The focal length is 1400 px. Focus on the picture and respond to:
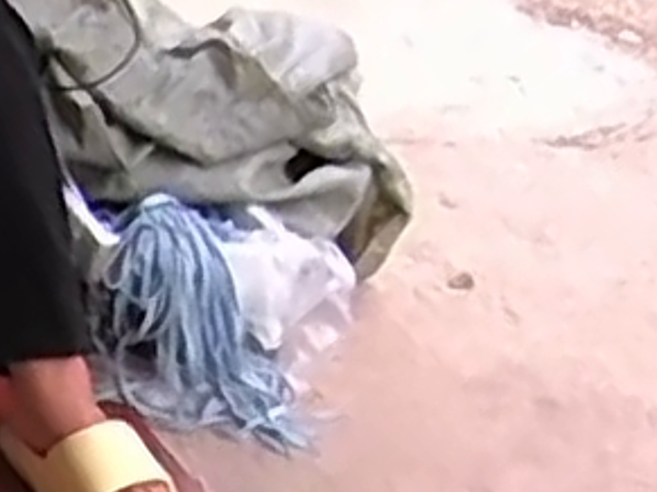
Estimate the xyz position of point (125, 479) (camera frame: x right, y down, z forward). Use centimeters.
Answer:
(-17.9, 20.6, 121.0)

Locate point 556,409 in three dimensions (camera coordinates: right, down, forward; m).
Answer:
(0.266, 0.193, 1.664)

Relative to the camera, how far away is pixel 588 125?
8.452 ft

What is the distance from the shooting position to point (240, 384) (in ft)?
4.725

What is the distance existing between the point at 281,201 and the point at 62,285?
41.6cm

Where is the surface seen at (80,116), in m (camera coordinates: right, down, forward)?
(-0.267, -0.139, 1.492)

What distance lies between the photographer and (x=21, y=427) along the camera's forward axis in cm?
126.8

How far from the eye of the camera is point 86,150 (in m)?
1.507

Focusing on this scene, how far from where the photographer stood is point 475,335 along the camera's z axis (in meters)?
1.773

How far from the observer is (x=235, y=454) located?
1369 millimetres

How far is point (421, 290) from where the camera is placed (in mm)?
1867

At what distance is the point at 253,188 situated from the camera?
62.74 inches

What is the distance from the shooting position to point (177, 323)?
1390 mm
